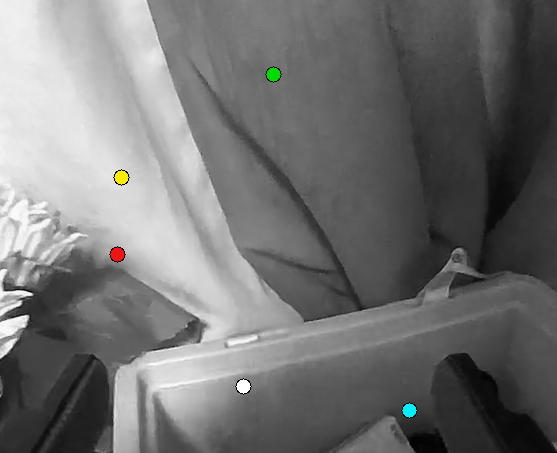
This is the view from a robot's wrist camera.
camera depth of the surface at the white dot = 31.7 cm.
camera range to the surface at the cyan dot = 35.6 cm.
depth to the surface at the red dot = 34.0 cm.
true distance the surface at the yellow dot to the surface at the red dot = 5.6 cm.
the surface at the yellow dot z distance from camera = 31.5 cm.
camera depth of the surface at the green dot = 30.5 cm.
